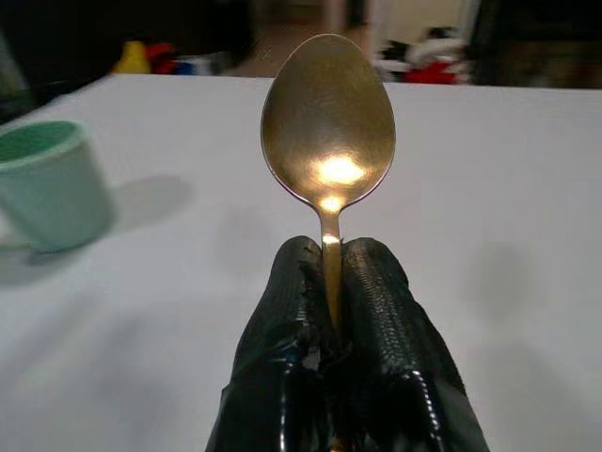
The spoon at pixel x=328, y=127 vs the spot at x=491, y=271, which is nearer the lens?
(A) the spot at x=491, y=271
(B) the spoon at pixel x=328, y=127
B

Which one is closer up, the spot at x=277, y=300 or the spot at x=153, y=282?
(A) the spot at x=277, y=300
(B) the spot at x=153, y=282
A

does the mug at pixel x=42, y=184 sit closer to the lens than the spot at x=529, y=346 does
(A) No
(B) Yes
A

